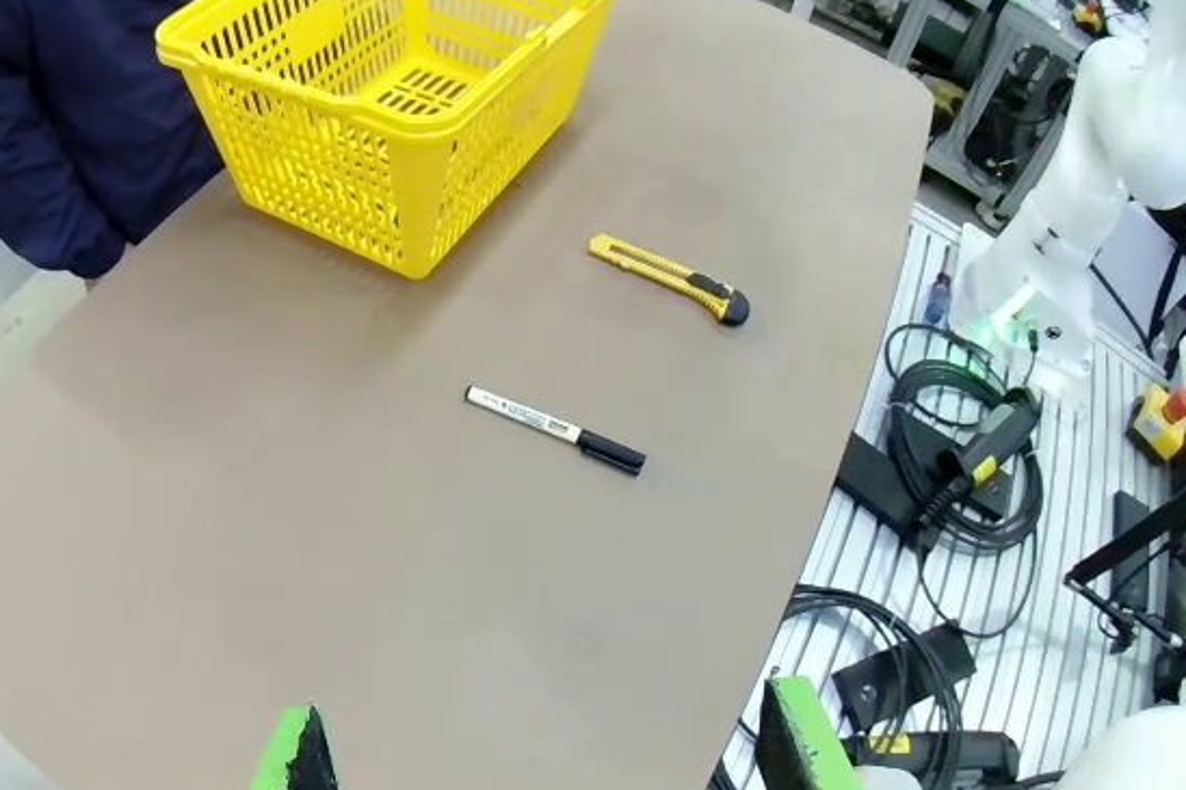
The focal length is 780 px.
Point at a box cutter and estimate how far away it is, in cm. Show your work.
Location: (667, 282)
Opposite edges: (591, 238), (748, 316)
Apparent size = √((748 − 591)² + (316 − 238)²) = 175 px
Real size ≈ 14.8 cm
Depth = focal length × real size / apparent size = 780 × 14.8 / 175 = 66.0 cm
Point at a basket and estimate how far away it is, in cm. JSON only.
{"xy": [399, 76], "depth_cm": 73.6}
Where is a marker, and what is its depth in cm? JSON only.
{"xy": [555, 429], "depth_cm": 55.4}
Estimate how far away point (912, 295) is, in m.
0.861
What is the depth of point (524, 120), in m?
0.590
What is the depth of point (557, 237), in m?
0.650
